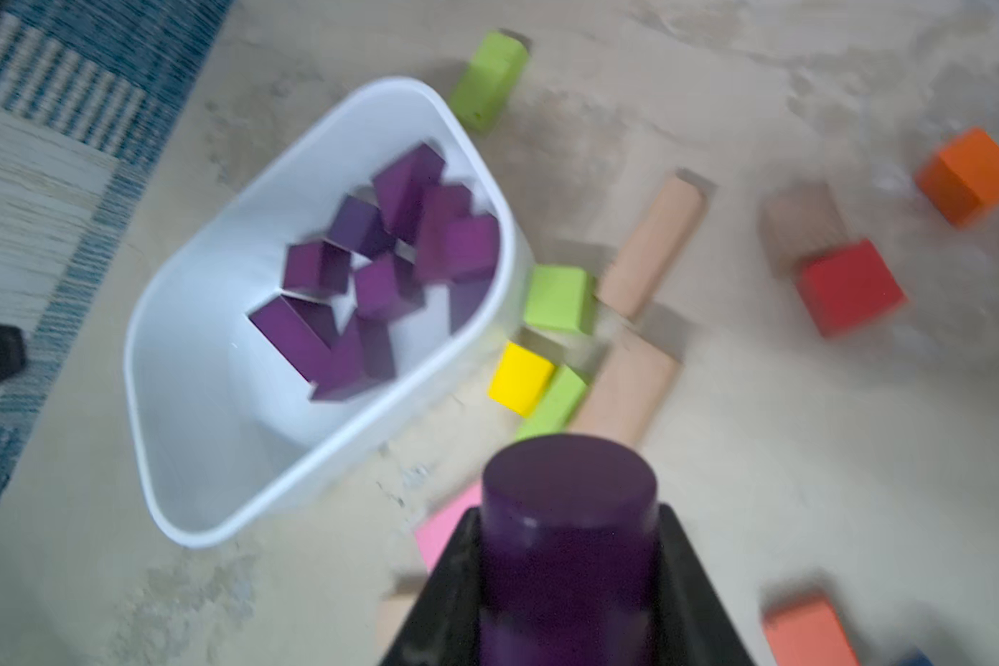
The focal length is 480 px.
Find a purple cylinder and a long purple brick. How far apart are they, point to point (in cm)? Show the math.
Purple cylinder: pixel (569, 489), depth: about 7.6 cm
Long purple brick: pixel (402, 181), depth: about 30.5 cm
Gap across the image: about 13.3 cm
Depth gap = 30.5 - 7.6 = 22.9 cm
Total distance = sqrt(gap across the image^2 + depth gap^2) = sqrt(13.3^2 + 22.9^2) = 26.5 cm
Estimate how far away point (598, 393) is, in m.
0.23
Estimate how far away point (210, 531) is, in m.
0.24
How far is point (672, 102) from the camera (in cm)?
29.1
